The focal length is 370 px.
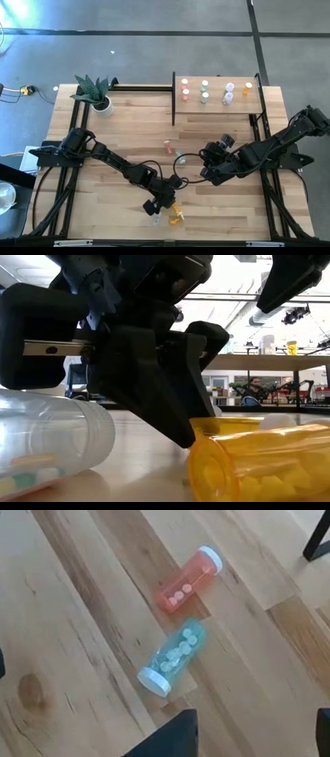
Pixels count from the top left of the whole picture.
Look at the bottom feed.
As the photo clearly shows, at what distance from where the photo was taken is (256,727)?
0.890 ft

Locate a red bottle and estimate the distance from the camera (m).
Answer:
[189,580], 0.322 m

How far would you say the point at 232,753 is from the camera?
26.3 cm

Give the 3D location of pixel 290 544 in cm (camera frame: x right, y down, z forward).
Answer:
(12.3, -8.8, 35.0)

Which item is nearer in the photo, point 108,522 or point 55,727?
point 55,727

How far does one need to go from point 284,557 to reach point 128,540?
14.6 centimetres

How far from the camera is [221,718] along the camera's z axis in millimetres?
275

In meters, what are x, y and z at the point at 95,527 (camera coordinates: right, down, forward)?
(-0.061, -0.096, 0.354)

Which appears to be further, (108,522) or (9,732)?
(108,522)

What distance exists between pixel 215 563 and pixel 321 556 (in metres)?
0.12

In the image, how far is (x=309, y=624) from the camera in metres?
0.31

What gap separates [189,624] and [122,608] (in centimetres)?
5.8

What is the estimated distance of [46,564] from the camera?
1.097 feet

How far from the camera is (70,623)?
0.31m

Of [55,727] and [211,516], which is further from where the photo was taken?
[211,516]

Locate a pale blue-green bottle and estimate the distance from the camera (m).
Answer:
(171, 659), 0.278 m

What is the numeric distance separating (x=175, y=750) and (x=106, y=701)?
21.1cm

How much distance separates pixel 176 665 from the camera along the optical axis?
28.0 centimetres

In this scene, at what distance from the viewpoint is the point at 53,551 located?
1.119 feet
